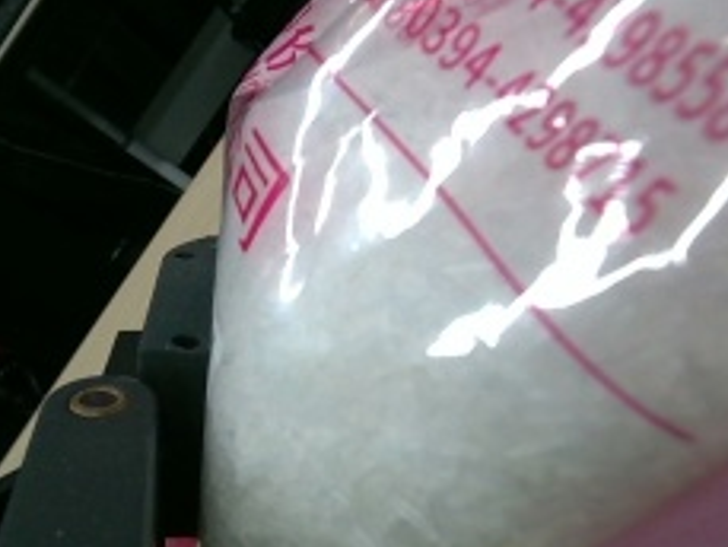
| camera-to-bag at (542, 313) distance | 6.0 cm |
| the point at (427, 453) distance to camera | 6.4 cm |
| distance camera to the point at (449, 230) | 6.4 cm |
| depth to the point at (357, 281) | 6.8 cm |
| depth reading for the point at (125, 135) | 157.2 cm |
| depth order the point at (281, 475) vs the point at (109, 236) - farther | the point at (109, 236) |
| est. distance the bag at (542, 313) to the point at (427, 453) | 1.6 cm |
